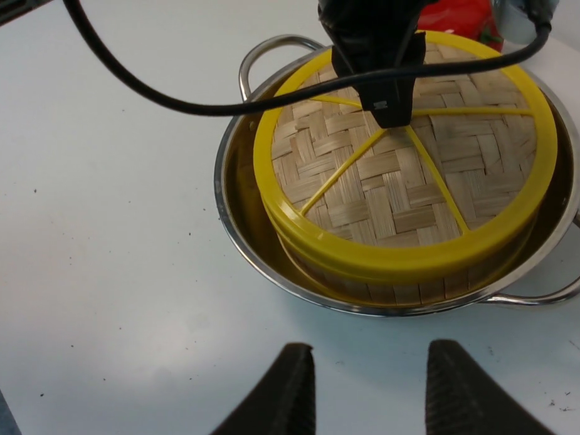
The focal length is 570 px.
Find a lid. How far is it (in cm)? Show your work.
Pixel: (397, 202)
Endpoints: (263, 201), (554, 162)
Span in the image = sqrt((554 - 263)^2 + (201 - 162)^2) = 294 px
Physical span: about 20.8 cm
Depth = focal length * physical span / span in the image = 570 * 20.8 / 294 = 40.3 cm
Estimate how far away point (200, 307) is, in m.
0.472
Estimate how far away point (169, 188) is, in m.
0.549
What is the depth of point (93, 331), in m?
0.470
